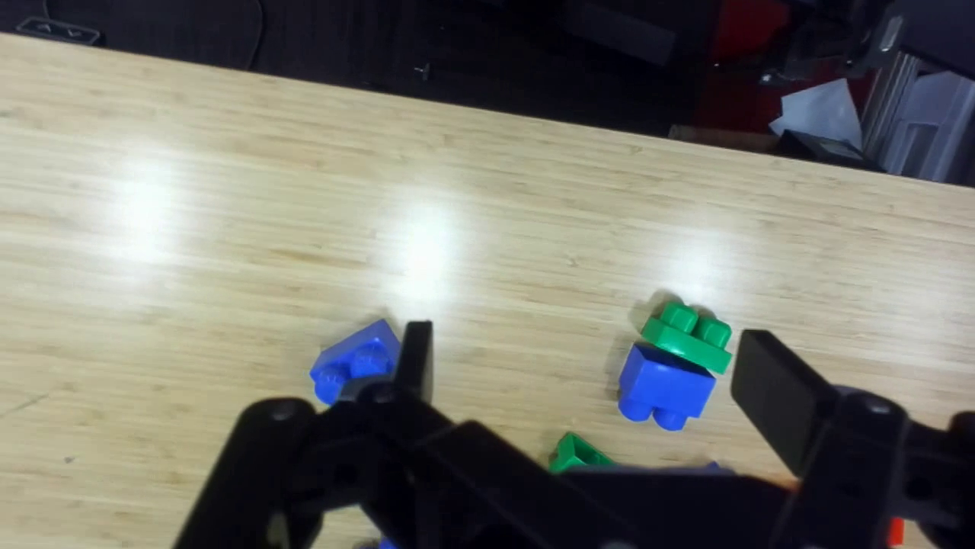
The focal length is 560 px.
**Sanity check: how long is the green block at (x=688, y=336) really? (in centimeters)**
5.9 centimetres.

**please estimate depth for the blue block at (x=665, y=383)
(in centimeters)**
44.3 centimetres.

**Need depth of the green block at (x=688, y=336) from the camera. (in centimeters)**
43.1 centimetres.

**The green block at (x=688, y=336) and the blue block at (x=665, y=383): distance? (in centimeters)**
4.3 centimetres.

